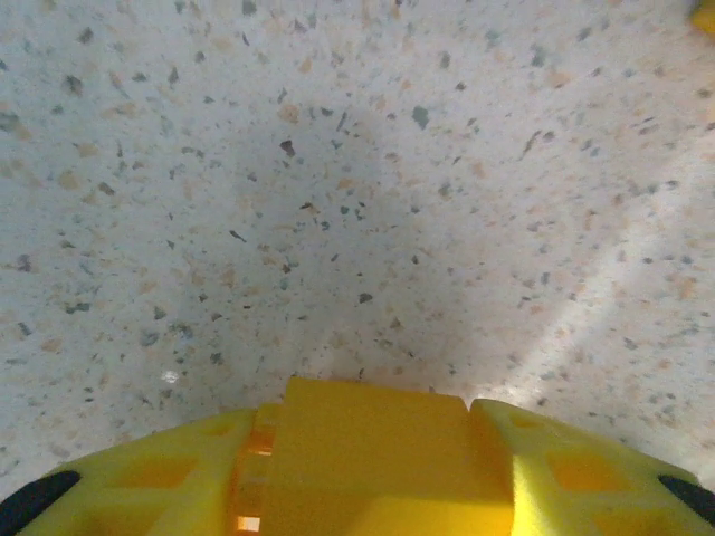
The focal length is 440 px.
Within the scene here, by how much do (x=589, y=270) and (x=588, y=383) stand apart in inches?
1.15

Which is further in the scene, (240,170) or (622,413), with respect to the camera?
(622,413)

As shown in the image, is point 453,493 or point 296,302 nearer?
point 453,493

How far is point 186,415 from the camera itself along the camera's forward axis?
98 millimetres

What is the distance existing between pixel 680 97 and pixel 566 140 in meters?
0.027

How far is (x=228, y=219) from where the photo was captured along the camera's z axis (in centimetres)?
8.9

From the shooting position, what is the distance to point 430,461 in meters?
0.073

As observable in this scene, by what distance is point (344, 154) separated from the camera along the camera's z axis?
0.089 metres

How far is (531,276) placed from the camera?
99mm

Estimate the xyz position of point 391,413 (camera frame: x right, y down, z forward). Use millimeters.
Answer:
(7, 29, 85)

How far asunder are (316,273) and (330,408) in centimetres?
2.8

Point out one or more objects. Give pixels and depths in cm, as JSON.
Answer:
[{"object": "yellow brick", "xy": [374, 408], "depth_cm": 8.6}, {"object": "speckled table", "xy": [336, 168], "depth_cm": 8.9}]

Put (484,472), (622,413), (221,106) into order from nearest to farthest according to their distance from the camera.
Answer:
(484,472)
(221,106)
(622,413)

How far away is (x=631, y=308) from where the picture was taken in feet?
0.342

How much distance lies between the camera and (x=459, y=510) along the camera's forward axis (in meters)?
0.065

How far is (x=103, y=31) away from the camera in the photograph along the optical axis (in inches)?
3.12

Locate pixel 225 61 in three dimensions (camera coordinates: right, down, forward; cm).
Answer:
(-2.5, -3.9, 8.3)

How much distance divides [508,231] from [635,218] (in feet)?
0.100
